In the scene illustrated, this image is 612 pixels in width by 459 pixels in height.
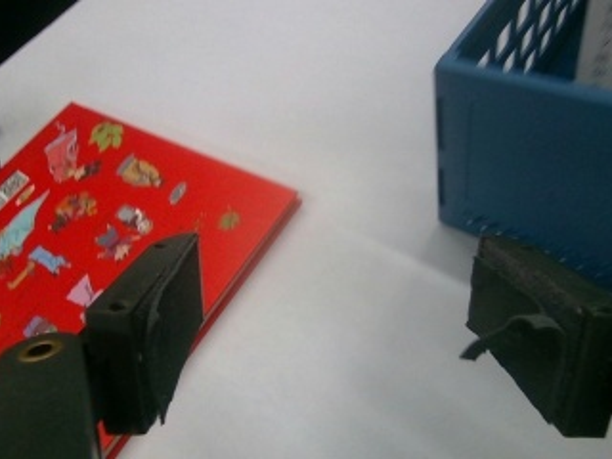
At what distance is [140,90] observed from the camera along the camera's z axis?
33.8 centimetres

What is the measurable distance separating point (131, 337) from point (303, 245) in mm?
153

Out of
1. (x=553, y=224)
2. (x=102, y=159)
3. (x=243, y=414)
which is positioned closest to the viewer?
(x=553, y=224)

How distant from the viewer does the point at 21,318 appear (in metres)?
0.228

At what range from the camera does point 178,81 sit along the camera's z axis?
32.8 centimetres

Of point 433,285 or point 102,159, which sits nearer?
point 433,285

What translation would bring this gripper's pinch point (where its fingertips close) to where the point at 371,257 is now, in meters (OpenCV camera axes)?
(0.025, 0.007, 0.087)

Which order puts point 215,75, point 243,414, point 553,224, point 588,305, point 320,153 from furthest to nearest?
point 215,75 → point 320,153 → point 243,414 → point 553,224 → point 588,305

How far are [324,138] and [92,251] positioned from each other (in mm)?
151

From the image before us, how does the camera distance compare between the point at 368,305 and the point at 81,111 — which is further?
the point at 81,111

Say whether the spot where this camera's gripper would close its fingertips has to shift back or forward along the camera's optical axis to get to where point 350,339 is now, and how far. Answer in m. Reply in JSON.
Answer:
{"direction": "forward", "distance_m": 0.070}

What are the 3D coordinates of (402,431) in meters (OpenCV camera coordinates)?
(0.037, 0.077, 0.159)

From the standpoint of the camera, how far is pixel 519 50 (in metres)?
0.175

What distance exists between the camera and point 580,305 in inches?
2.57

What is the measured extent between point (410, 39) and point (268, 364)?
22.3cm

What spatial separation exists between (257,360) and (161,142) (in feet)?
0.535

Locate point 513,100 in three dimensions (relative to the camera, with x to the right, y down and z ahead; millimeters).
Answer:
(59, -37, 120)

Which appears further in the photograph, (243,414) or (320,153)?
(320,153)

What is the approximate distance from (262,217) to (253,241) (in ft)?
0.050

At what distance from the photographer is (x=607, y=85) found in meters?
0.162

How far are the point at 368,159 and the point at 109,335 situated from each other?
0.616ft

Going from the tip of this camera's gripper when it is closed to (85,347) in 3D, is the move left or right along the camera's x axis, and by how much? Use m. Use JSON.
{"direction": "left", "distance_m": 0.042}

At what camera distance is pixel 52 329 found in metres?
0.218

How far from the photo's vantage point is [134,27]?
0.400 meters

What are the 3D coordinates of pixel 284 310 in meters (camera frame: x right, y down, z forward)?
(-0.011, 0.039, 0.199)

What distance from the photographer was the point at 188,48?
1.148ft

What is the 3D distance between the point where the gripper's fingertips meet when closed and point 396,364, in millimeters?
83
